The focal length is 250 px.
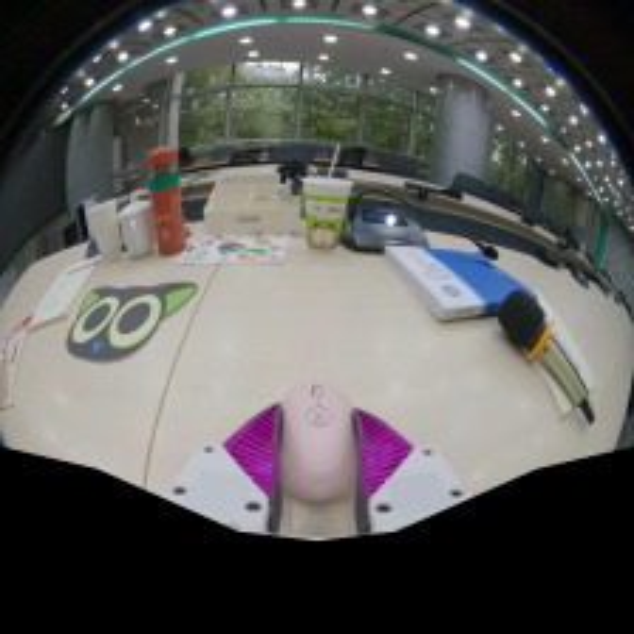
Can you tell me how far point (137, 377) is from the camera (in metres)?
0.203

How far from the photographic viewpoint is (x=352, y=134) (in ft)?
13.101

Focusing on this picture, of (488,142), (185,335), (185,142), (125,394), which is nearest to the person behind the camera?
(125,394)

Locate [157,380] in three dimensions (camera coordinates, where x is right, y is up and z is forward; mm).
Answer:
(-162, -65, 206)

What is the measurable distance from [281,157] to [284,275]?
2364 mm

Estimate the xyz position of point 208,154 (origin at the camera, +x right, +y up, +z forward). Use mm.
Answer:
(-2172, 3217, 3764)

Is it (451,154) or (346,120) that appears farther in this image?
(346,120)

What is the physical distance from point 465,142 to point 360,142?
91.47 inches

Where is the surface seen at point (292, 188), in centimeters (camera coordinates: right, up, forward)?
(-5.6, 29.3, 51.2)

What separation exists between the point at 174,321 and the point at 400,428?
0.930 ft

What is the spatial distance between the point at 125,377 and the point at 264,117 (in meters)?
5.191

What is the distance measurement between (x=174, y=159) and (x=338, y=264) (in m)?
0.370

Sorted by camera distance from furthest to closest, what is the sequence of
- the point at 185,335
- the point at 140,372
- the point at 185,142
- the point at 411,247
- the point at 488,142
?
the point at 185,142, the point at 488,142, the point at 411,247, the point at 185,335, the point at 140,372

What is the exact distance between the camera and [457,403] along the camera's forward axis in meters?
0.213

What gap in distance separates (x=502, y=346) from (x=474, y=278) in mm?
145

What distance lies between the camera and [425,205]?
58.60 inches

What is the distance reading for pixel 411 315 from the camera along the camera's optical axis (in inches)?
12.70

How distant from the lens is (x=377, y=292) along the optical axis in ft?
1.179

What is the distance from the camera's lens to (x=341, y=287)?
0.363m

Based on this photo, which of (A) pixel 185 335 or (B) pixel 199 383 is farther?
(A) pixel 185 335

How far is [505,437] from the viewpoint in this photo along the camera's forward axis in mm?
175

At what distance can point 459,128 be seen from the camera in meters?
2.386

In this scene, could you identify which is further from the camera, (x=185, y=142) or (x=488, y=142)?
(x=185, y=142)
